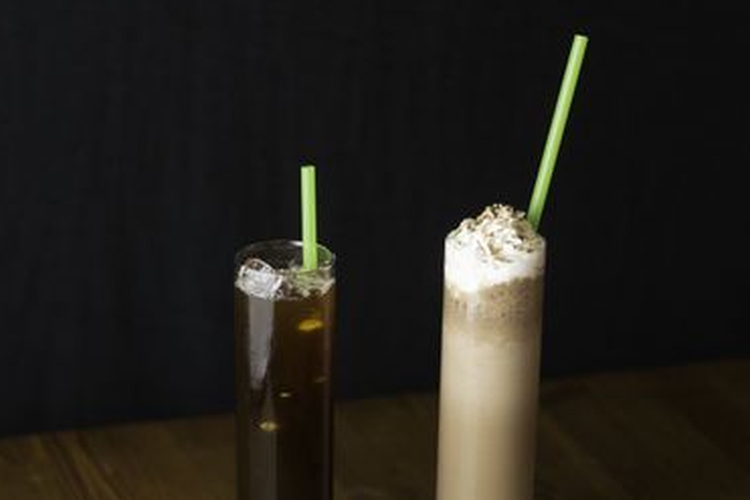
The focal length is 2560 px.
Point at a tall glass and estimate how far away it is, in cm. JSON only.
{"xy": [284, 436], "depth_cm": 132.1}
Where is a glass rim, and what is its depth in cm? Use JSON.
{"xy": [286, 245], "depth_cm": 133.6}
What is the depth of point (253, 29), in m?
1.546
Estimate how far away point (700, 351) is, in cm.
172.4
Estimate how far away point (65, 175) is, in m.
1.551
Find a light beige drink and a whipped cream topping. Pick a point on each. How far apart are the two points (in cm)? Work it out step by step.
Light beige drink: pixel (488, 409), depth ≈ 134.2 cm
Whipped cream topping: pixel (494, 250), depth ≈ 131.0 cm
Gap in the image plane ≈ 8.3 cm
Depth gap = 134.2 - 131.0 = 3.2 cm
Total distance = √(gap in the image plane² + depth gap²) = √(8.3² + 3.2²) = 8.9 cm
